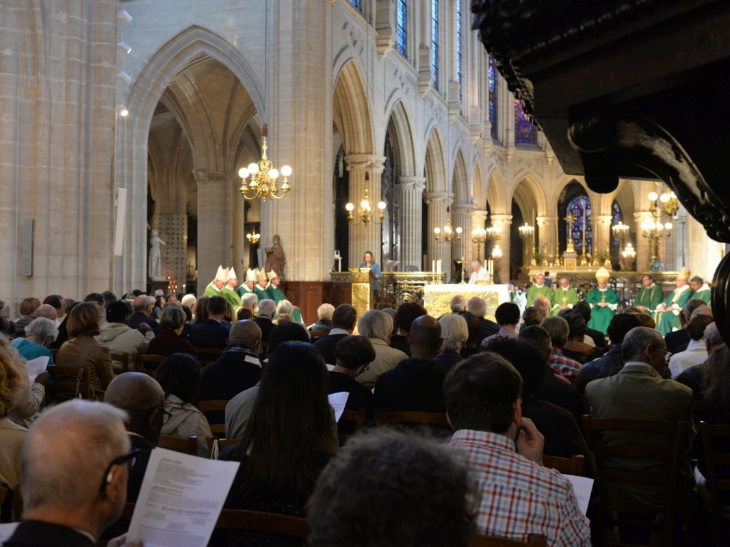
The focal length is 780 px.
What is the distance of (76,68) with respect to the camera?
1200 centimetres

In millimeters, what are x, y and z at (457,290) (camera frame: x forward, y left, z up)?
(16491, -1970, -357)

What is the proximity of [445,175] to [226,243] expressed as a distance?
34.8 ft

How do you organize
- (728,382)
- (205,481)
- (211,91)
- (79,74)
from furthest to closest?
(211,91) > (79,74) > (728,382) > (205,481)

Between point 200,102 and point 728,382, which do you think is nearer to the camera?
point 728,382

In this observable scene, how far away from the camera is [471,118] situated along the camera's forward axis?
119 feet

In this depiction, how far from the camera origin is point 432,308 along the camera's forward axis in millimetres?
16674

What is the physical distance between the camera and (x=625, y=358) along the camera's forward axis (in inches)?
173

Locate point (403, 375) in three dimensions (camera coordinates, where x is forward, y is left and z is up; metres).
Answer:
(4.48, -0.23, -0.59)

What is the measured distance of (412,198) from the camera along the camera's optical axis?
27890mm

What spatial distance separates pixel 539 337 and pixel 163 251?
85.6 ft

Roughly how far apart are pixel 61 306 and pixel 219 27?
12914 mm

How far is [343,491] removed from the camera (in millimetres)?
1078

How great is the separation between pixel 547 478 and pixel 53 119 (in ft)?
37.3

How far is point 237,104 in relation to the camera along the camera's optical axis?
2485 cm

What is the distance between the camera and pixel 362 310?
1810 centimetres

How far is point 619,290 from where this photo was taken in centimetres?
2459

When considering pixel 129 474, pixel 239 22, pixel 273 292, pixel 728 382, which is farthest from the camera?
pixel 239 22

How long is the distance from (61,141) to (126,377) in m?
9.88

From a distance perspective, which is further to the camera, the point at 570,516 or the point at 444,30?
the point at 444,30

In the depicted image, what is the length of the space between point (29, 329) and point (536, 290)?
13442mm

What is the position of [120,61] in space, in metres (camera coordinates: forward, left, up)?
(19.33, 6.06, 5.26)

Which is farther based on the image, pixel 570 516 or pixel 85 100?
pixel 85 100
